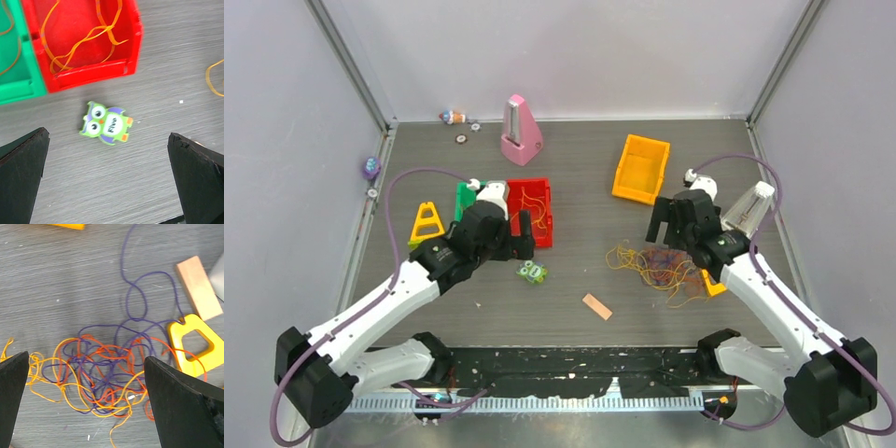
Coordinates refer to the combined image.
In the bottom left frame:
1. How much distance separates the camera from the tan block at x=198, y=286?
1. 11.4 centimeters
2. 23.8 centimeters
2
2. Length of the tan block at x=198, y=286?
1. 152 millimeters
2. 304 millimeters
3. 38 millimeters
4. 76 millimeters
4
